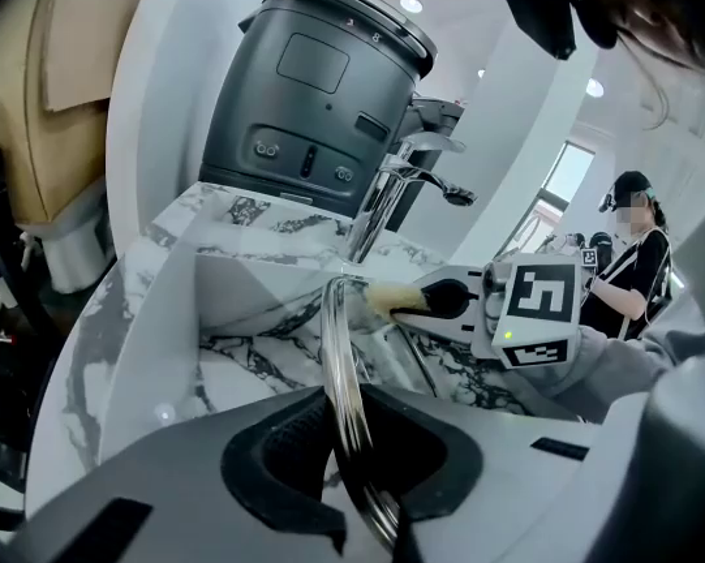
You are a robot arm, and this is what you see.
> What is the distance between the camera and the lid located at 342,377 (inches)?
It's about 3.8 inches away.
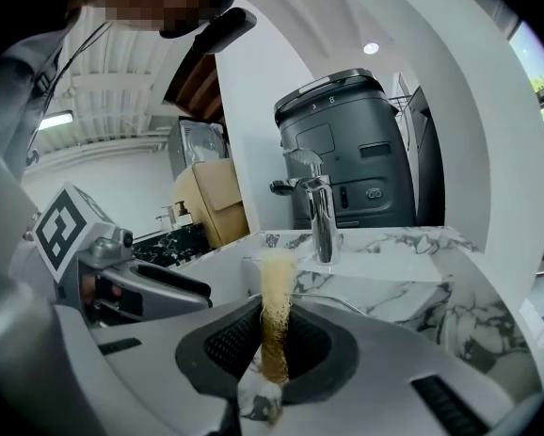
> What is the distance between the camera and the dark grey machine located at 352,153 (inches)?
It's about 19.0 inches away.
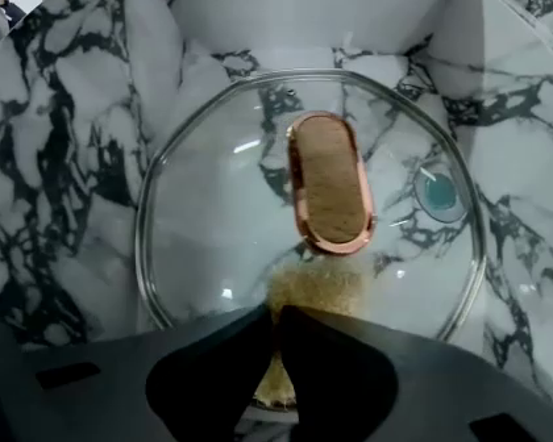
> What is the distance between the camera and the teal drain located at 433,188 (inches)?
It's about 5.9 inches away.
